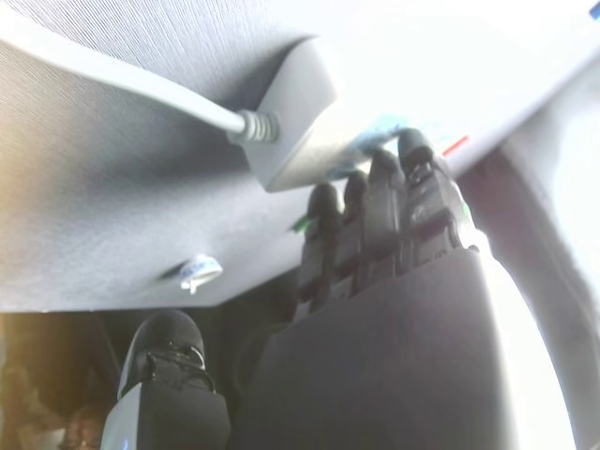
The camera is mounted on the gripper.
### Which has the larger depth value, pixel <582, 249> or pixel <7, 86>? Answer in a sentence.
Pixel <582, 249> is the more distant one.

### What's the distance from my viewpoint to pixel <186, 31>? Tell me briefly.
Roughly 9.0 centimetres.

### Need to know if pixel <16, 291> is further from the camera than pixel <36, 118>. True or false?
True.

### Which would the camera see as farther away: pixel <170, 205> or pixel <543, 260>? Answer in a sentence.
Pixel <543, 260>, it's more distant.

### distance pixel <36, 118> and pixel <16, 291>
Tell me briefly.
~16.3 centimetres

### What is the Euclidean distance between pixel <7, 86> and pixel <543, 260>? Answer in a sentence.
They're about 85.8 centimetres apart.

